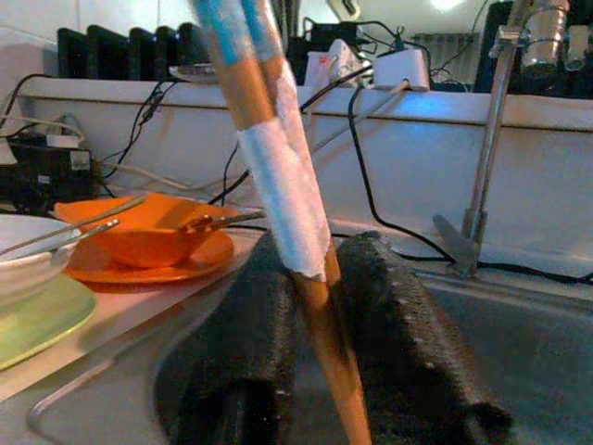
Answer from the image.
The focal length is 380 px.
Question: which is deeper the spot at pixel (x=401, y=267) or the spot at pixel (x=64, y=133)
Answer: spot at pixel (x=64, y=133)

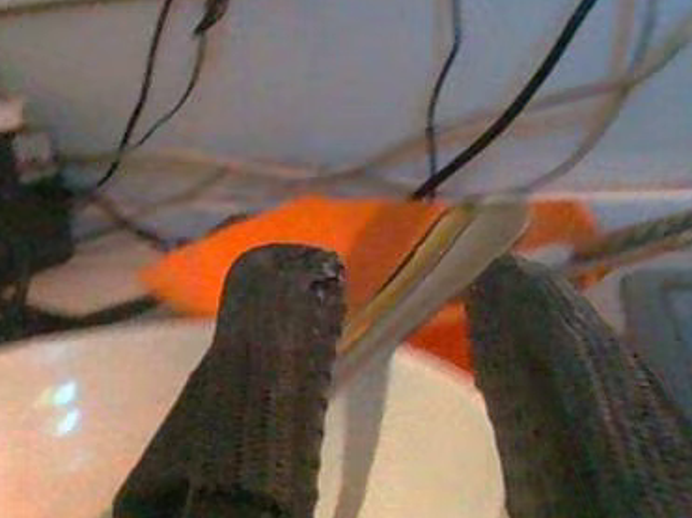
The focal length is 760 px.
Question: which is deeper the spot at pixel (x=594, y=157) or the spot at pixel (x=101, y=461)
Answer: spot at pixel (x=594, y=157)

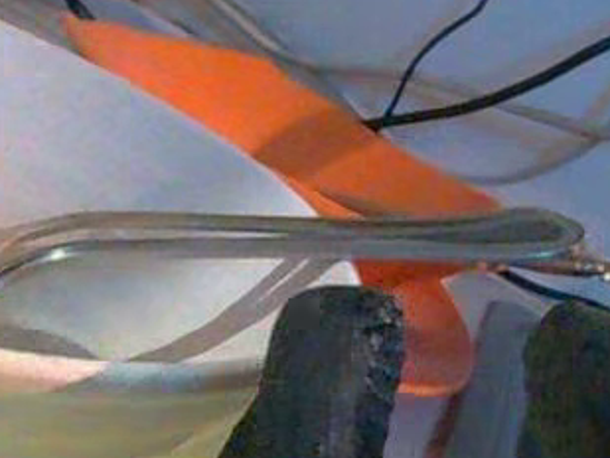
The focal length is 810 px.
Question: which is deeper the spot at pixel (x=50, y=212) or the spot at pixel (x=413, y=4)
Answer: spot at pixel (x=413, y=4)

